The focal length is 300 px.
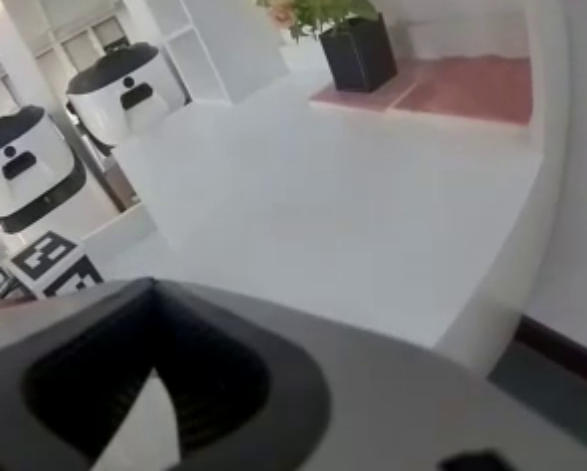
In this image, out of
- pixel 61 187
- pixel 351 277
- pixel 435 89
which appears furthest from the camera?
pixel 61 187

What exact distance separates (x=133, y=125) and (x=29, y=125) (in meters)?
0.509

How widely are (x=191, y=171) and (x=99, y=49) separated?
464.9cm

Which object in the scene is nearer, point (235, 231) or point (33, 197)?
point (235, 231)

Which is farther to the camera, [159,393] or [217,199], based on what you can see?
[217,199]

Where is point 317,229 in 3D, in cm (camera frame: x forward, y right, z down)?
(37.8, 2.8, -0.7)

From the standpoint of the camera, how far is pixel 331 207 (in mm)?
395

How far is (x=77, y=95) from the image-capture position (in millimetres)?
1056

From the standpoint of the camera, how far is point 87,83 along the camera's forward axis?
1.044 metres

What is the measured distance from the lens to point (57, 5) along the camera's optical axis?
7.605 ft

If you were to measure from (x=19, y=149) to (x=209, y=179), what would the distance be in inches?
43.14

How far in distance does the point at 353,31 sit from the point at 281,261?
15.48 inches

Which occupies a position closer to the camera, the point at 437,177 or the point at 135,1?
the point at 437,177

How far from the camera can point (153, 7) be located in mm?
726

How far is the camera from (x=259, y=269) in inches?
14.18

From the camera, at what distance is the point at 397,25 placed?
55.6 cm

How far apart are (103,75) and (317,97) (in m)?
1.080

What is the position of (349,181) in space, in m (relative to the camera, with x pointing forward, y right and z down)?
(0.418, 0.075, -0.068)

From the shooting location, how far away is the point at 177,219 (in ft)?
1.578

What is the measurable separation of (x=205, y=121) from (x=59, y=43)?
174.70 inches

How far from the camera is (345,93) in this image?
57.2cm

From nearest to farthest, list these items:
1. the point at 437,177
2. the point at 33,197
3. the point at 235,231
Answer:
the point at 437,177 → the point at 235,231 → the point at 33,197

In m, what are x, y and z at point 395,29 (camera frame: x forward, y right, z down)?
(0.564, 0.243, -0.394)
